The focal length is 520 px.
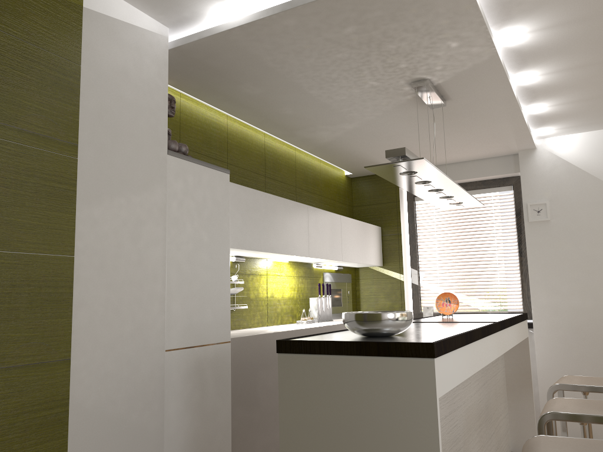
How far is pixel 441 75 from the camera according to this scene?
10.8 ft

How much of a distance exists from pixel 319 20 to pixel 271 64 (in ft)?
1.78

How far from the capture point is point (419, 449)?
1.84 m

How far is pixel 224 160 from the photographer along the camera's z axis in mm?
3911

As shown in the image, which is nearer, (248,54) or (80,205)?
(80,205)

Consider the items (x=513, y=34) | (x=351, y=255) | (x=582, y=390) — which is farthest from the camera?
(x=351, y=255)

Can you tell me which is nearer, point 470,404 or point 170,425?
point 170,425

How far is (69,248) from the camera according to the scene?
7.01 feet

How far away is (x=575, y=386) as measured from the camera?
318 cm

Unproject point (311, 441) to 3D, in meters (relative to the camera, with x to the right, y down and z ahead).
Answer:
(0.04, 0.84, 2.05)

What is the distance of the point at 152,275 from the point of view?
2.53 m

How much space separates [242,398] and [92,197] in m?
1.51

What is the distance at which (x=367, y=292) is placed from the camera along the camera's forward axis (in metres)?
5.78

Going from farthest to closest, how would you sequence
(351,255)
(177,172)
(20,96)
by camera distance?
1. (351,255)
2. (177,172)
3. (20,96)

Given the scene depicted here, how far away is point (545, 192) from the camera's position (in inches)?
193

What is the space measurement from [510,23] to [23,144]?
2.48m

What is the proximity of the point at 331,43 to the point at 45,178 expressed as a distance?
5.30ft

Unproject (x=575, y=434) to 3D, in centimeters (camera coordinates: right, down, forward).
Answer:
(240, 183, 459)

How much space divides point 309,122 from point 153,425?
2511mm

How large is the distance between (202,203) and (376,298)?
3.27 m

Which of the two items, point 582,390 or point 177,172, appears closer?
point 177,172

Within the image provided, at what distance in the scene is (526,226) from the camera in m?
4.96

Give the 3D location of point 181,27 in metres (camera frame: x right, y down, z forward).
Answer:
(-0.64, -1.06, 2.79)
